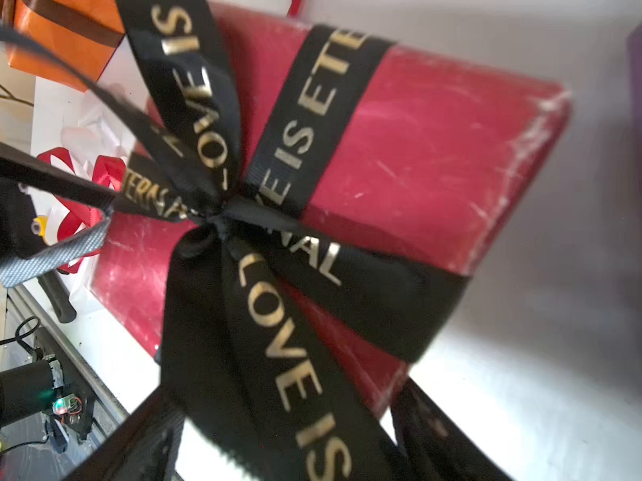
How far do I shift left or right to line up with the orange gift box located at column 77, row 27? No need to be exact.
22 cm left.

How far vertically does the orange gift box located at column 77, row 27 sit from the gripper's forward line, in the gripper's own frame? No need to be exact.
15 cm up.

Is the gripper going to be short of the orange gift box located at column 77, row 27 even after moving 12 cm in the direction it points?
Yep.

